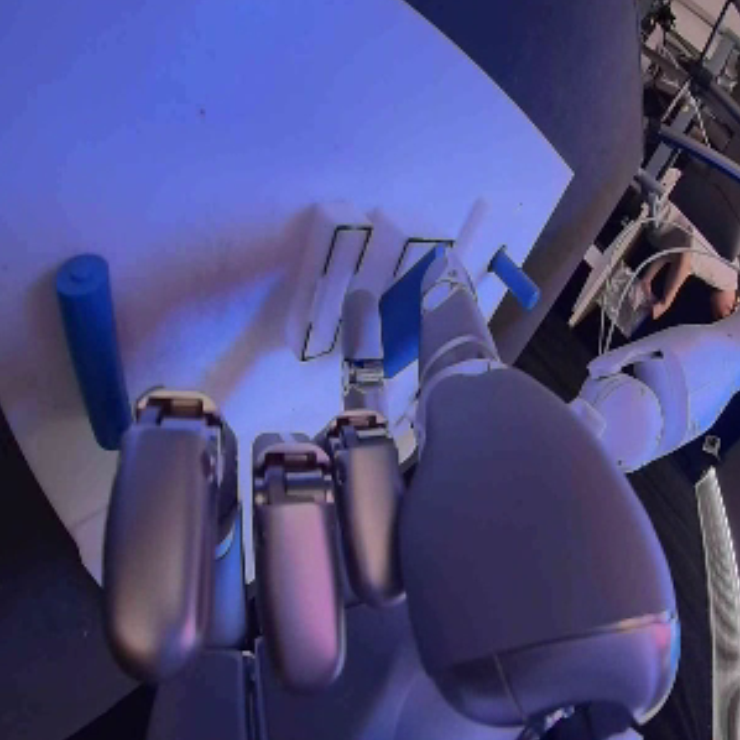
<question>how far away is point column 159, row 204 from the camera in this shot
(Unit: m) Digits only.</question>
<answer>0.079</answer>
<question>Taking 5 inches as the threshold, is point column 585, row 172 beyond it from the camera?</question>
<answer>Yes</answer>
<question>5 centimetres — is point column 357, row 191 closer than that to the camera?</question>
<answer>No</answer>
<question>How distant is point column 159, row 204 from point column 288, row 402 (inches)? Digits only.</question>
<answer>4.6</answer>
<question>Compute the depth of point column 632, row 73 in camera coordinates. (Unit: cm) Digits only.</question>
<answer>21.3</answer>
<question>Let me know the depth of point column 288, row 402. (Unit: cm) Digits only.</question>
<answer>18.2</answer>
